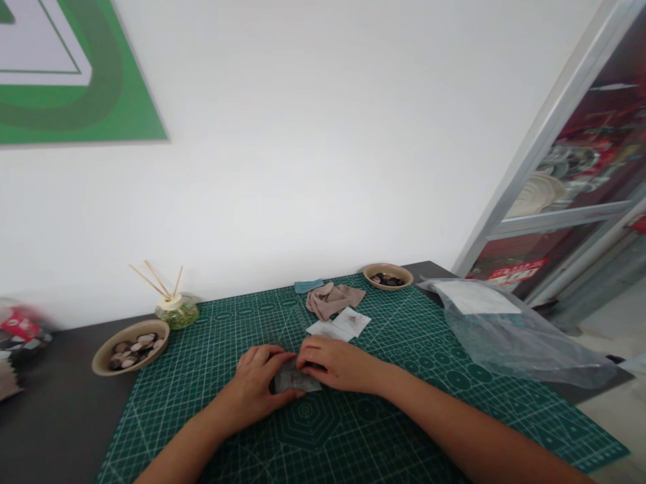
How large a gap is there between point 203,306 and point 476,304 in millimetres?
580

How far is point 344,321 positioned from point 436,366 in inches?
6.52

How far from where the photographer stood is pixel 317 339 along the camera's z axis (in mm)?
328

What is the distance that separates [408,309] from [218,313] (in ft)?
1.38

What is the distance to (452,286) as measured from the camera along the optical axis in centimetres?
51.0

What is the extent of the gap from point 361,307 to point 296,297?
0.15 metres

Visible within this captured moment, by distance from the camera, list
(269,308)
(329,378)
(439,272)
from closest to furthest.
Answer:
(329,378)
(269,308)
(439,272)

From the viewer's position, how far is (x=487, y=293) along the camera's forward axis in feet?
1.60

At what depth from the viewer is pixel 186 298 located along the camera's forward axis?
0.42 metres

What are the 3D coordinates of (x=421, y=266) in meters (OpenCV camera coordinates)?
(0.276, 0.093, 0.635)

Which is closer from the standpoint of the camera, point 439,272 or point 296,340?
point 296,340

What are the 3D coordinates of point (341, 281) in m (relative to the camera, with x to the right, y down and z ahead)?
(0.044, 0.138, 0.559)

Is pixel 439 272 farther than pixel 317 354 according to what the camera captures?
Yes

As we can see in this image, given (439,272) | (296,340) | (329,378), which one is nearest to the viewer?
(329,378)

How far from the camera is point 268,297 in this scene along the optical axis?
493 mm

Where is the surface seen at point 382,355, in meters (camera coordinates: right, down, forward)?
(0.099, 0.260, 0.371)

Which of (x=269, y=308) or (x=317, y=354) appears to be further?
(x=269, y=308)

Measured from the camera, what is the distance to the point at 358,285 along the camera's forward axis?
1.795 feet

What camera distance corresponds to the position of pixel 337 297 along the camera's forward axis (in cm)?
47.1

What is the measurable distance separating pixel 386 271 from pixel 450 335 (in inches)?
8.25

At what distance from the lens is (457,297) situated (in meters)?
0.46

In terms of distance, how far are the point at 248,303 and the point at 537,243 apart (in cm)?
152.7

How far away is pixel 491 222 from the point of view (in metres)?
0.64
